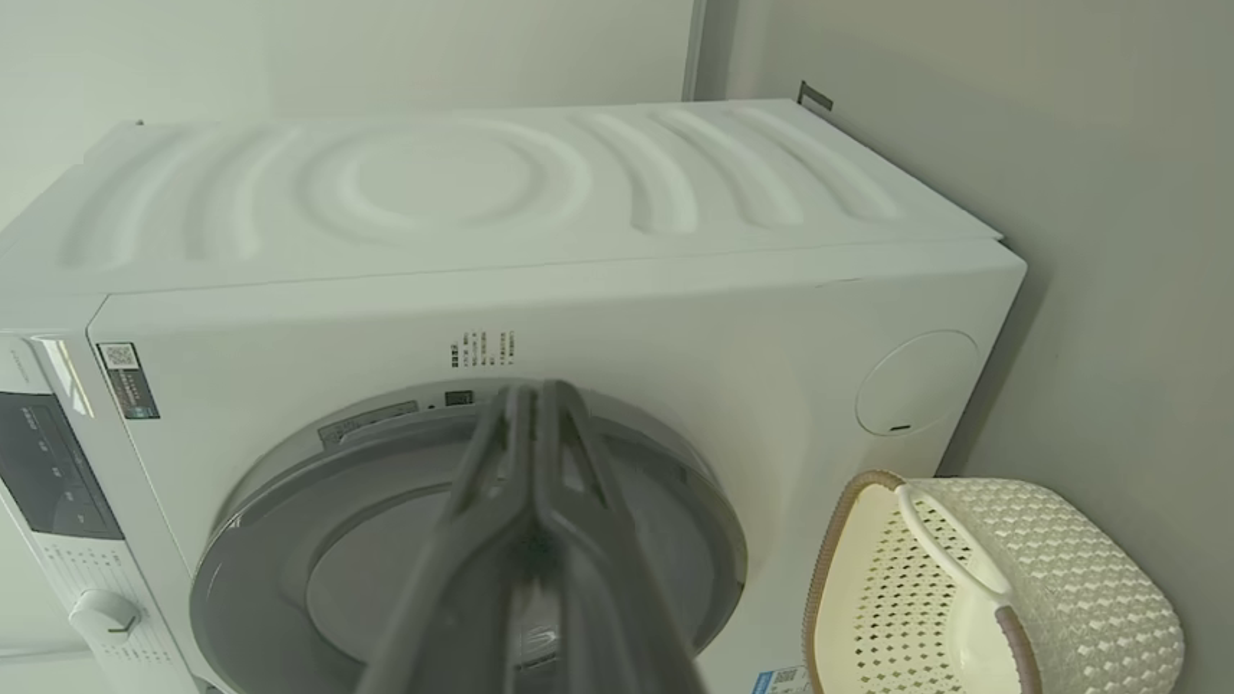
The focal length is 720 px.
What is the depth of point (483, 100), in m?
1.031
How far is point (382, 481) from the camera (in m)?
0.499
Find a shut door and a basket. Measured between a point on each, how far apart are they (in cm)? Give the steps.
Shut door: pixel (300, 575), depth ≈ 53.9 cm
Basket: pixel (1092, 631), depth ≈ 43.3 cm
Difference in the image plane ≈ 52.3 cm
Depth difference = 53.9 − 43.3 = 10.6 cm
Total distance = √(difference in the image plane² + depth difference²) = √(52.3² + 10.6²) = 53.4 cm
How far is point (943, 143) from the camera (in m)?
0.662
